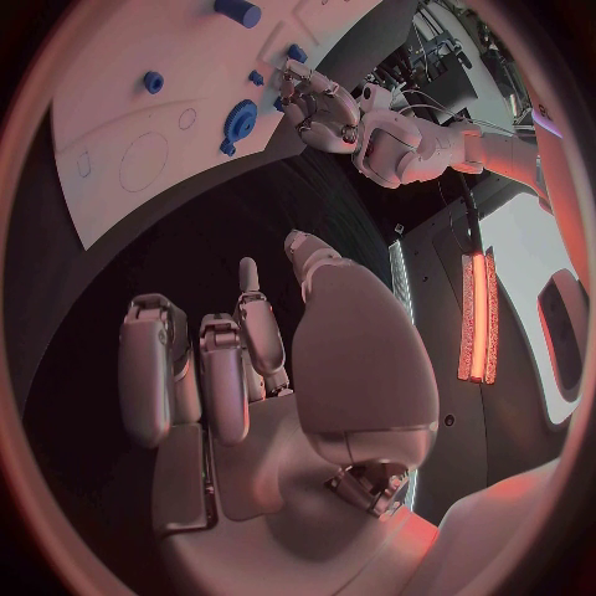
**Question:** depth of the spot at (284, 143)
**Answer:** About 18.0 inches

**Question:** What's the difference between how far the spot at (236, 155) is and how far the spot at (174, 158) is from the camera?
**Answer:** About 5.2 inches

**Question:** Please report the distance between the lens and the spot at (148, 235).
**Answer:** About 8.2 inches

